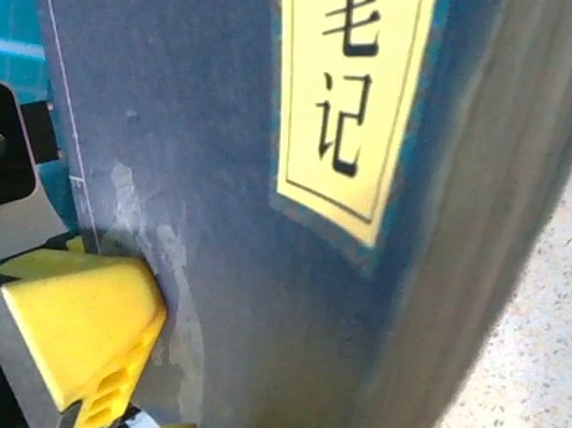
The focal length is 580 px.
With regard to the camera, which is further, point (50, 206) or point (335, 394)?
point (50, 206)

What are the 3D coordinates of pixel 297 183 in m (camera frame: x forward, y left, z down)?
(0.078, -0.001, -0.004)

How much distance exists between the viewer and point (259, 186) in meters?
0.086

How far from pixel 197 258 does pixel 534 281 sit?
11.43 inches

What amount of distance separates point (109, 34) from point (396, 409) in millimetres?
91

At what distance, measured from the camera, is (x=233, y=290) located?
9.9 centimetres

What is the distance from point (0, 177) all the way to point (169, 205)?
11.1cm

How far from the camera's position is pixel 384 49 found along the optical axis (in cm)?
6.2

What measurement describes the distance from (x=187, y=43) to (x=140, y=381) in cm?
9.5

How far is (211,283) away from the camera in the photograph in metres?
0.106

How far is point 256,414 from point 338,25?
61 mm

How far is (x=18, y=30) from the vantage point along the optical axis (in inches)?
24.60

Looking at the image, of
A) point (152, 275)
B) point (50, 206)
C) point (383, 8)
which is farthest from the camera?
point (50, 206)

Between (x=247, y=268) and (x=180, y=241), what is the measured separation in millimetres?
26

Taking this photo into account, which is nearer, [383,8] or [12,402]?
[383,8]

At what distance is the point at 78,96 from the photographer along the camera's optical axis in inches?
5.30

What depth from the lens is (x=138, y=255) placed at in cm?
13.4

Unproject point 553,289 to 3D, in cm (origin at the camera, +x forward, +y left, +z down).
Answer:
(33.3, -15.2, 4.3)

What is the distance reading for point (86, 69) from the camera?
0.128 m

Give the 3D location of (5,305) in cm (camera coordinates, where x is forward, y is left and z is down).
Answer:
(13.4, 6.8, 2.2)

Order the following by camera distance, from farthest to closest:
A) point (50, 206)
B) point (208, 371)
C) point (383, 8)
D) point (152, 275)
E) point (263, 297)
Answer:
point (50, 206) > point (152, 275) > point (208, 371) > point (263, 297) > point (383, 8)

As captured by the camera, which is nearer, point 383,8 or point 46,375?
point 383,8

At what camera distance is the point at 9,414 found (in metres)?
0.172
